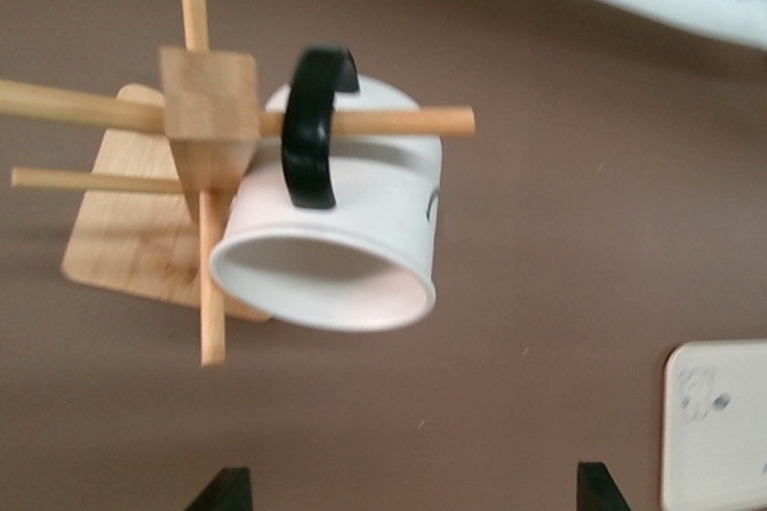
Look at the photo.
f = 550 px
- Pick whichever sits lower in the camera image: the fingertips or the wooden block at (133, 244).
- The fingertips
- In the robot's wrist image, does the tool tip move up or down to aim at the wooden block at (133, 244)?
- Up
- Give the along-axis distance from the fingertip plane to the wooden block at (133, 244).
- 27.5 centimetres
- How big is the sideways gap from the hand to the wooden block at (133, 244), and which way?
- 24.3 centimetres to the left
